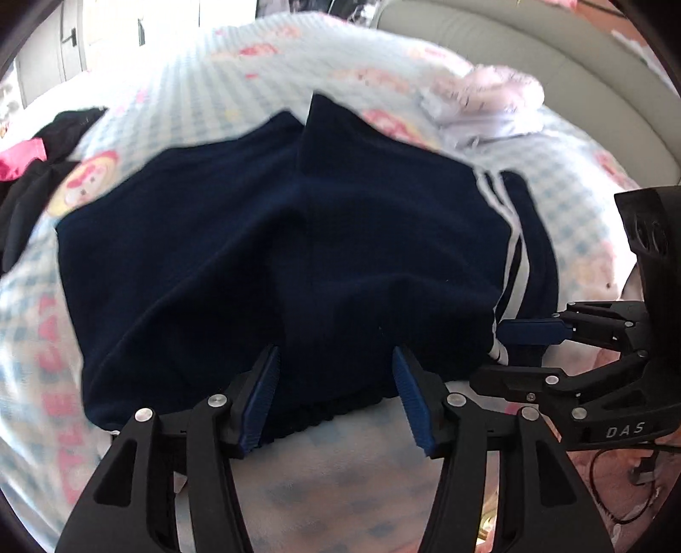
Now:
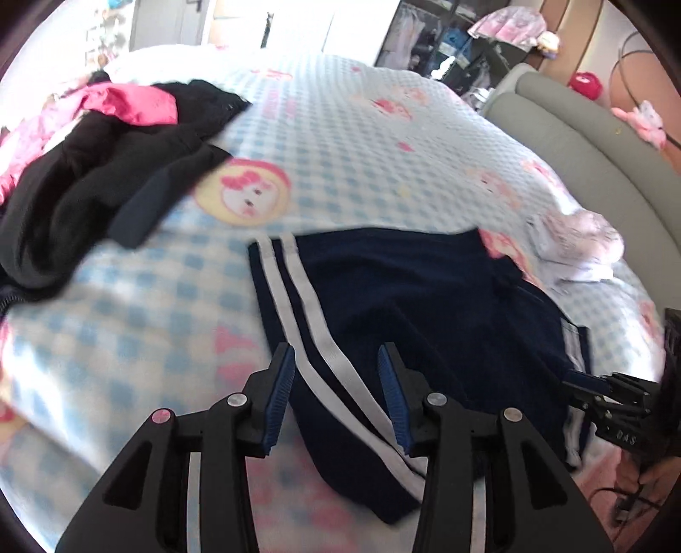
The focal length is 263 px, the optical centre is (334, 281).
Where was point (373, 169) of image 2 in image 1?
[203, 108]
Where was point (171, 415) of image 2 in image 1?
on the gripper
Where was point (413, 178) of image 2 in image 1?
[251, 97]
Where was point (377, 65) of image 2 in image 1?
[258, 22]
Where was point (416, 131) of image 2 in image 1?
[277, 60]
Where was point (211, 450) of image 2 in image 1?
on the gripper
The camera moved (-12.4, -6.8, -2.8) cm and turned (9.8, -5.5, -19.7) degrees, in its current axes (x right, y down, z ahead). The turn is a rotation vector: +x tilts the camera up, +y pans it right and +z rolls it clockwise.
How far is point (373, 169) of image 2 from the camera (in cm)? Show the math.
Match in image 1: (203, 108)
Lens distortion: too large to triangulate
Depth: about 34.7 cm
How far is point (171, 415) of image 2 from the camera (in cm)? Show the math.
Match in image 1: it moves with the camera, so can't triangulate
Depth: about 6.4 cm
